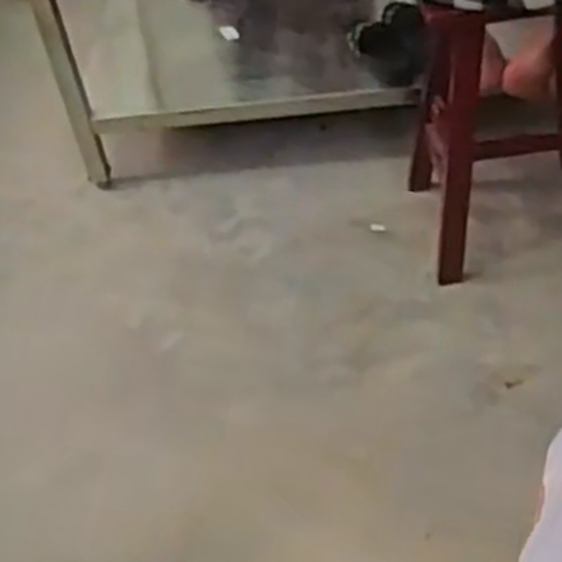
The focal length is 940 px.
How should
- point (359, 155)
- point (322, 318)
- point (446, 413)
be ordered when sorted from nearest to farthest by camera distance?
point (446, 413) → point (322, 318) → point (359, 155)

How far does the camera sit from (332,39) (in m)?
2.56

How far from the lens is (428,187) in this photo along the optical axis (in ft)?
6.15

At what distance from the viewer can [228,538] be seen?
1501 mm

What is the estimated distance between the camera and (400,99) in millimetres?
1990

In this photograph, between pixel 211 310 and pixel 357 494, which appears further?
pixel 211 310

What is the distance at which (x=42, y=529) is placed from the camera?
1.55m

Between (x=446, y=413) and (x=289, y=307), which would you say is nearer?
(x=446, y=413)

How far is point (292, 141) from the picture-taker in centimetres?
209.9

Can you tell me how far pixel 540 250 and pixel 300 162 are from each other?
0.59 m

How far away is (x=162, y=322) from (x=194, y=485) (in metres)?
0.34

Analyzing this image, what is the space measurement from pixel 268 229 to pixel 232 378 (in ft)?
1.16

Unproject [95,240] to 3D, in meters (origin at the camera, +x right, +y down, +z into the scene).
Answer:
(-0.376, -0.085, 1.933)

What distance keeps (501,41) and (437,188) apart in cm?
31.4

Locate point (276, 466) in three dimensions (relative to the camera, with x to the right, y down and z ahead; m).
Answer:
(-0.005, 0.300, 1.567)

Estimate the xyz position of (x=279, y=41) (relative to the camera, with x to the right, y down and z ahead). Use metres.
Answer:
(-0.003, -0.659, 2.534)

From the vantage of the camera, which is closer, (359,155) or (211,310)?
(211,310)

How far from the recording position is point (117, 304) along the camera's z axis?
5.968 feet

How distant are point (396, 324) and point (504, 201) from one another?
440 mm

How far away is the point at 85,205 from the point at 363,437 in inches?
32.11

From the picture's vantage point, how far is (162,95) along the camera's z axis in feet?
9.24

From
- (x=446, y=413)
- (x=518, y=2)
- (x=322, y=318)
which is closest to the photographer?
(x=518, y=2)

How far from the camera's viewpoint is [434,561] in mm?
1396
